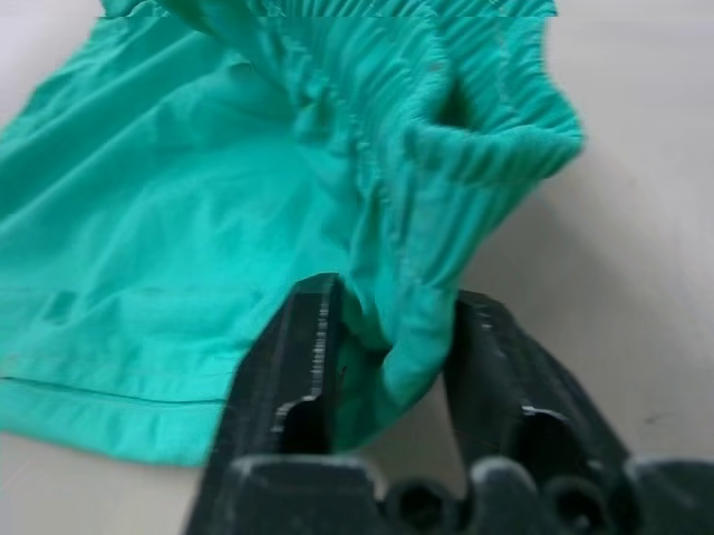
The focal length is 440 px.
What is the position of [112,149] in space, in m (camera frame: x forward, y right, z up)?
(0.172, -0.093, 0.045)

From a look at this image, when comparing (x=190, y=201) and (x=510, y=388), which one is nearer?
(x=510, y=388)

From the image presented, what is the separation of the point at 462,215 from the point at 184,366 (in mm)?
86

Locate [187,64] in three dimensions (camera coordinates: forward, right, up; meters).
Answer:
(0.188, -0.070, 0.086)

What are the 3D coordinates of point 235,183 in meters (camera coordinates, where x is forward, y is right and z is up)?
(0.150, -0.039, 0.028)

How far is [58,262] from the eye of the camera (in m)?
0.154

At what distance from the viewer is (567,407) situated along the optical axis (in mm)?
62

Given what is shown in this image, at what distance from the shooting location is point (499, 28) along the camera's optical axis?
8.0 cm

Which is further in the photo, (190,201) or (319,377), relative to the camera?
(190,201)

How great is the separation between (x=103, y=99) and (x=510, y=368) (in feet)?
0.651

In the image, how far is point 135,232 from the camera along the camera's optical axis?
0.149 m

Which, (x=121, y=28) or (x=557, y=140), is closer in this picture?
(x=557, y=140)

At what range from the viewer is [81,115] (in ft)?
0.612

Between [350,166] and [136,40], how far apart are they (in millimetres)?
167

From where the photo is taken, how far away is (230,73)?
0.171 metres

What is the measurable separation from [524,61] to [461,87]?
11mm

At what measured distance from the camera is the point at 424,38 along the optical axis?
0.276 feet

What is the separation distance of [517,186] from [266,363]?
0.147 feet

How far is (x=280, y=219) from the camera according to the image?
0.135 meters

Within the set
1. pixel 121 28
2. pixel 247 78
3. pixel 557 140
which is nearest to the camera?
pixel 557 140

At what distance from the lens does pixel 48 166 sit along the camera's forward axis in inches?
7.10

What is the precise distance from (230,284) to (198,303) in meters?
0.010

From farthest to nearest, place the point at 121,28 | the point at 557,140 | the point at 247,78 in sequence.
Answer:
the point at 121,28
the point at 247,78
the point at 557,140
